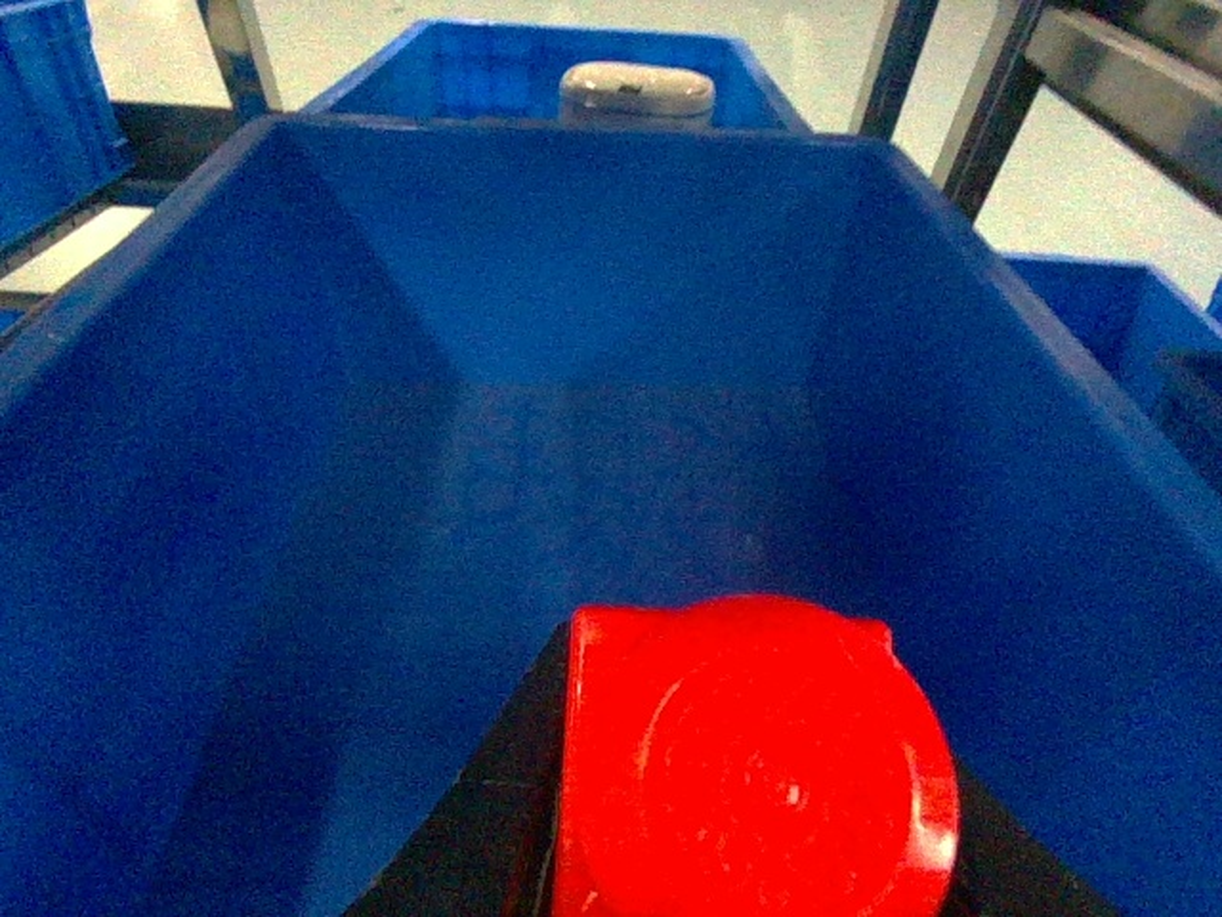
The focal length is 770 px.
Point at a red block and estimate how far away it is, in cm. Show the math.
Location: (751, 767)
Edge pixels: (564, 756), (949, 756)
Apparent size = 949 - 564 = 385 px
Physical size: about 3.4 cm
Depth = focal length * physical size / apparent size = 770 * 3.4 / 385 = 6.8 cm
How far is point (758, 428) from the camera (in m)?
0.51
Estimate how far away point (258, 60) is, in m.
0.78
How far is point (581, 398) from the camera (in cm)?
51.9
